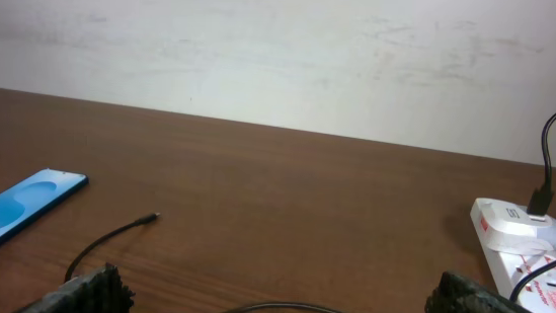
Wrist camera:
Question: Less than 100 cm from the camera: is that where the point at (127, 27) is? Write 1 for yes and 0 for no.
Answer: 1

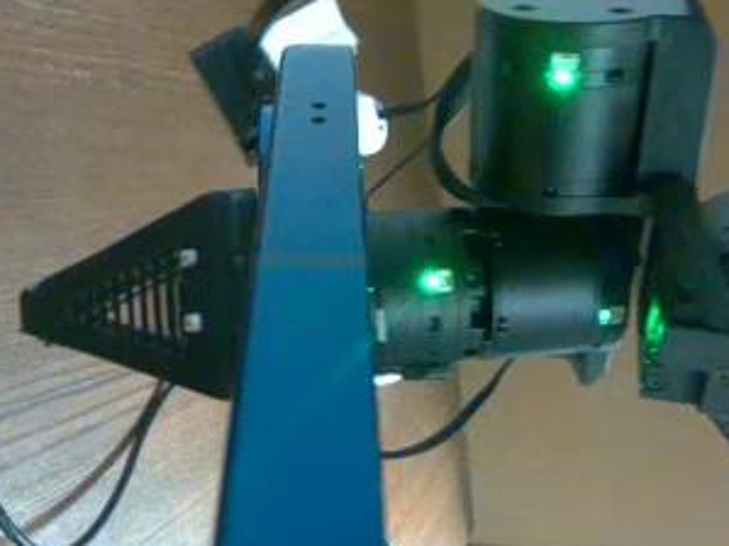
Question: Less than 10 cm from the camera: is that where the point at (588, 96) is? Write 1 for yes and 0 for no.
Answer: 0

